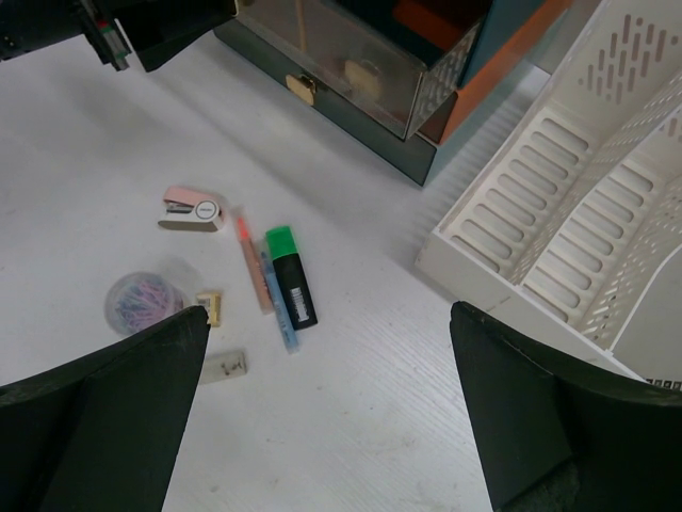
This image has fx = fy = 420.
- Estimate the straight-line distance from the gripper tips to the blue pen.
a) 27 centimeters
b) 16 centimeters
c) 47 centimeters
- a
- would 6 centimeters of forward travel leave the gripper short of the yellow eraser
a) No
b) Yes
- b
- How far does the pink stapler sit to either side of the jaws?
a) right: 14 centimeters
b) left: 14 centimeters
- b
- what is distance of the pink stapler to the camera
a) 92 centimeters
b) 42 centimeters
- b
